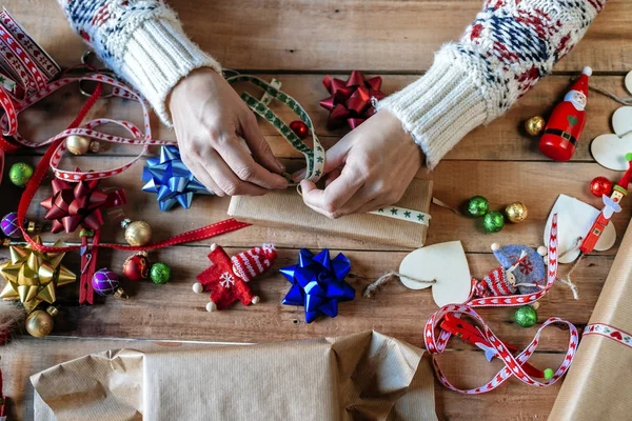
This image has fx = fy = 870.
1. What's the span of the wooden santa figurine at pixel (567, 121) along its longest direction? A rough figure will do.
~10 cm
2. Can you tell how far the wooden santa figurine at pixel (567, 121) is from the camera? A rough figure will do.
~89 cm
